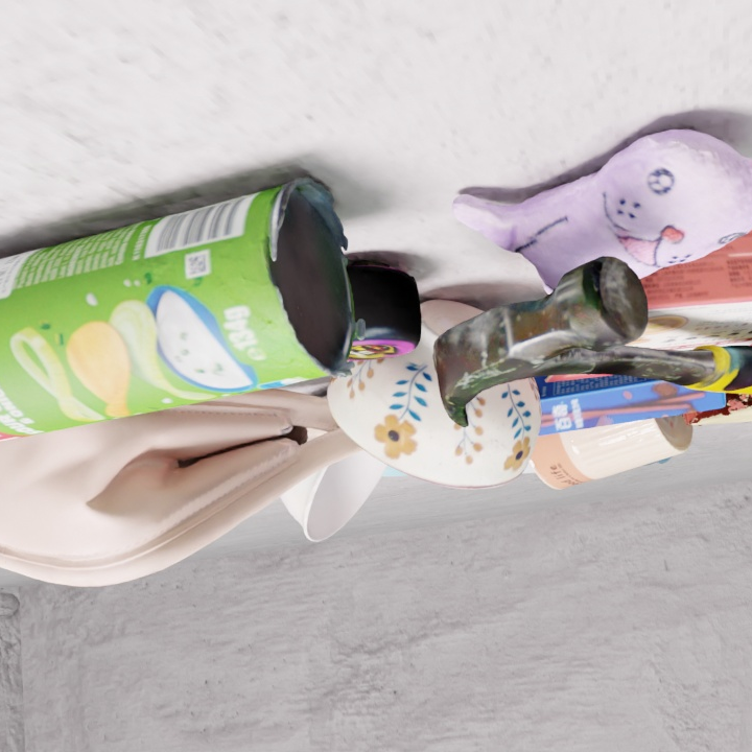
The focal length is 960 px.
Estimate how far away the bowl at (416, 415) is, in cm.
49.5
